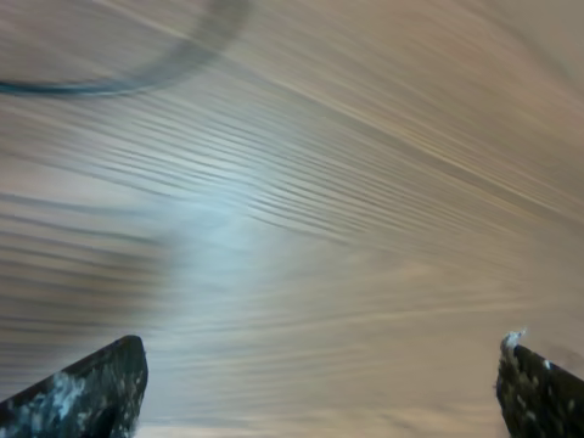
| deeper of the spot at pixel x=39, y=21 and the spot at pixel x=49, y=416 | spot at pixel x=39, y=21 |
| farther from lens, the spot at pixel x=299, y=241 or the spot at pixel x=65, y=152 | spot at pixel x=299, y=241 |
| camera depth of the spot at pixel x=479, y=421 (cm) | 37 |
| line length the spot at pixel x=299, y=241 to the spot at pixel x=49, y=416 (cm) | 20 |
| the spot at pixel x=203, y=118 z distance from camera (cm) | 23 |
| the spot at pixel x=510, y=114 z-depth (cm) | 38 |
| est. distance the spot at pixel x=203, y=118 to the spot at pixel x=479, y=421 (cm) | 37 |
